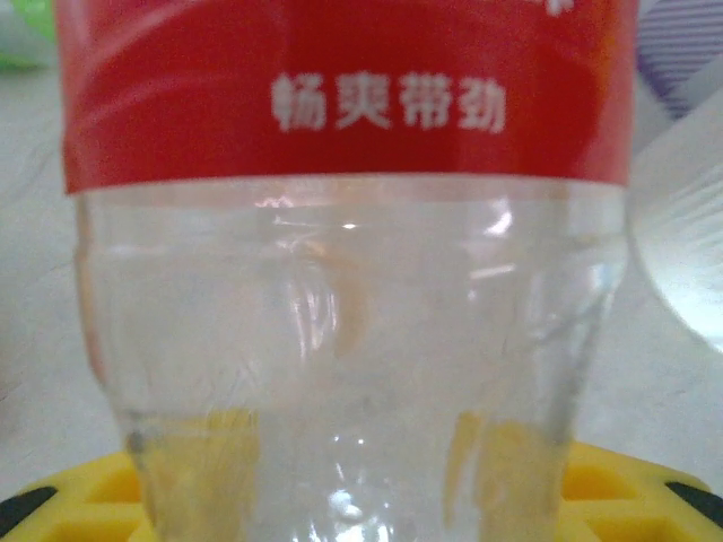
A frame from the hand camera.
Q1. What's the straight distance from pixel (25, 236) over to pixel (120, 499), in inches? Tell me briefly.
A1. Approximately 8.4 in.

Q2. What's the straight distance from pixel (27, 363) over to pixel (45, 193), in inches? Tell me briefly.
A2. Approximately 3.5 in.

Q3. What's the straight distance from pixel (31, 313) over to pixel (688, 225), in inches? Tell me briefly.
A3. Approximately 16.2 in.

